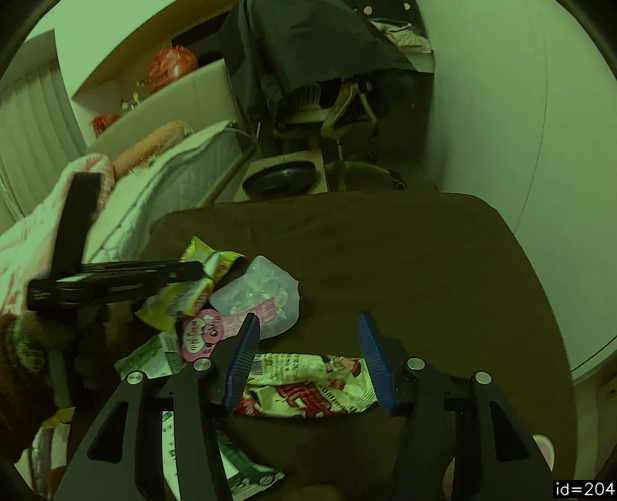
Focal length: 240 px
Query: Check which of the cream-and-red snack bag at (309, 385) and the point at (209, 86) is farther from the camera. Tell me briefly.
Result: Farther: the point at (209, 86)
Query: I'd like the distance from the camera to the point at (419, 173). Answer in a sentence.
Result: The point at (419, 173) sits about 1234 millimetres away.
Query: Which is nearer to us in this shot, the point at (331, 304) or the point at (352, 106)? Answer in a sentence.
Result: The nearer one is the point at (331, 304).
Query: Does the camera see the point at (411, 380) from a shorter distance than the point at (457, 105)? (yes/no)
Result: Yes
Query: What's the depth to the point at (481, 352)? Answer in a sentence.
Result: The camera is 149 millimetres from the point at (481, 352).
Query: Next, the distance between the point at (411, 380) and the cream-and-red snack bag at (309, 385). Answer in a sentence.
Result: I get 88 millimetres.
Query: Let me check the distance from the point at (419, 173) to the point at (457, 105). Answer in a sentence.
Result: It's about 626 millimetres.
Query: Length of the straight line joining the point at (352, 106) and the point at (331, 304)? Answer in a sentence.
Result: That's roughly 824 millimetres.
